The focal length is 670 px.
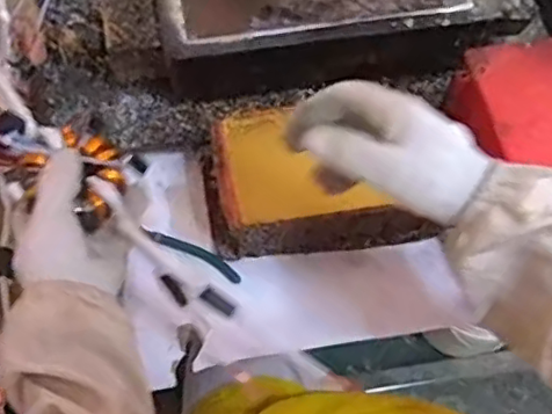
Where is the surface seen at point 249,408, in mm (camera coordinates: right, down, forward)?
(-26, 201, 650)

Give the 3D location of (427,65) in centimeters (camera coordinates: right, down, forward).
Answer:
(16.5, -15.1, 76.7)

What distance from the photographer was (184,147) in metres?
0.722

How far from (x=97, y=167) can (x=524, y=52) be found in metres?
0.407

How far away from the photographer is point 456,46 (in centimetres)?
73.7

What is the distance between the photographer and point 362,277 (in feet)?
2.187

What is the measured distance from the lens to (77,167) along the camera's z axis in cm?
51.6

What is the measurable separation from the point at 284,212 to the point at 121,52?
0.246 m

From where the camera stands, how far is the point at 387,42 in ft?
2.415

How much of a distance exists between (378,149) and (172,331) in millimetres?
296

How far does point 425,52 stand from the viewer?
2.464 feet

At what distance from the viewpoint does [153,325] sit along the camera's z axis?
0.632 meters

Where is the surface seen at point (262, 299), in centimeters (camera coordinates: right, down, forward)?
(-1.3, 9.2, 65.5)

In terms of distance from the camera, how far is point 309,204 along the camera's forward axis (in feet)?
2.100

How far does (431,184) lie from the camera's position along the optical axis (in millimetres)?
437

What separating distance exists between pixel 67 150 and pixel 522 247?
33.4 cm
